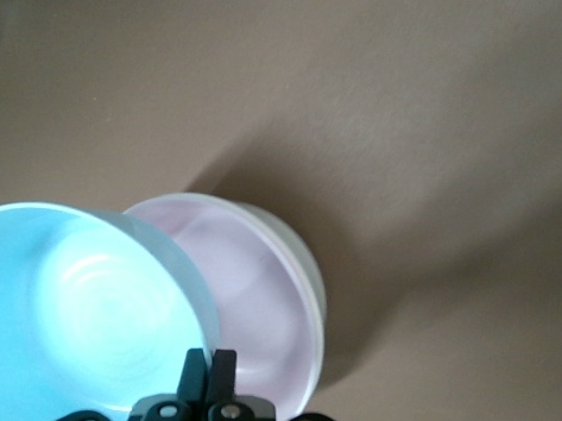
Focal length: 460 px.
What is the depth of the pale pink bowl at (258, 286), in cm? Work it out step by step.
Actual span ≈ 11.1 cm
Opposite edges: (194, 193), (314, 387)
Span in pixels = √((314 - 194)² + (387 - 193)²) = 228 px
Depth = focal length × actual span / span in pixels = 460 × 11.1 / 228 = 22.4 cm
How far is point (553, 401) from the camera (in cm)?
19.2
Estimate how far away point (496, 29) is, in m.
0.181
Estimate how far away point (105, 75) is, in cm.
26.7
